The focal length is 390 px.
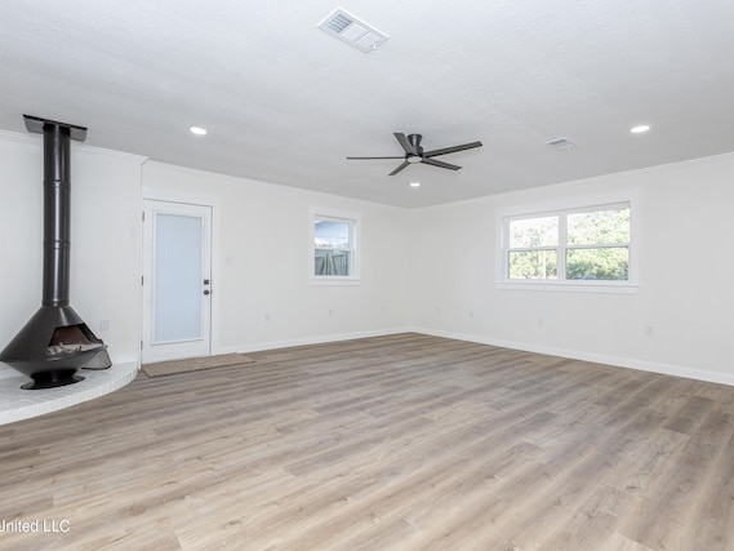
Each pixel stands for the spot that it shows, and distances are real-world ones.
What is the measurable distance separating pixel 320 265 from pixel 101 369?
11.6 feet

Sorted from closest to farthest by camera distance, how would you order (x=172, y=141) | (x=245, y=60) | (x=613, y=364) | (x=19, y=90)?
(x=245, y=60) → (x=19, y=90) → (x=172, y=141) → (x=613, y=364)

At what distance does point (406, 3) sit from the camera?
2.03m

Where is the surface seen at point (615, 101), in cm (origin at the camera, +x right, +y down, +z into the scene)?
(198, -139, 308)

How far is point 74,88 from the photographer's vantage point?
9.92ft

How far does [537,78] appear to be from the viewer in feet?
9.08

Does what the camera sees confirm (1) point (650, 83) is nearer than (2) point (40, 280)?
Yes

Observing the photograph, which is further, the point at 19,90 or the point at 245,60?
the point at 19,90

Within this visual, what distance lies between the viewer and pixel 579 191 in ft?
18.3

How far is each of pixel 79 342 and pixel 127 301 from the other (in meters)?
0.92

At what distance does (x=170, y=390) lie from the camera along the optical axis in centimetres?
394

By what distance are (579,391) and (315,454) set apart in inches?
115

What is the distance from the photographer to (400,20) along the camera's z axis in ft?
7.10

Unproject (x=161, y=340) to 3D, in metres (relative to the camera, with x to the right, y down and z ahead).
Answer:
(-2.71, 0.85, 5.17)

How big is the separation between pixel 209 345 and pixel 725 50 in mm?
5926

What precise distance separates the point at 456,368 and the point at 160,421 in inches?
131

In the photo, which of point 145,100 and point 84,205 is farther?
point 84,205

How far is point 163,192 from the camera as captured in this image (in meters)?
5.07

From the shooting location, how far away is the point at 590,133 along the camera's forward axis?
3786 millimetres

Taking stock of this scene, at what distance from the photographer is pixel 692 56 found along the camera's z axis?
7.98 ft

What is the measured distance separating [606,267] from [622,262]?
0.66 feet

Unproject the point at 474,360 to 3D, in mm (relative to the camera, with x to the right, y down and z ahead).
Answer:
(1491, 1184, 5405)

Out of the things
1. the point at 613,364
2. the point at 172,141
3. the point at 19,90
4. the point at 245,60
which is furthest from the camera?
the point at 613,364
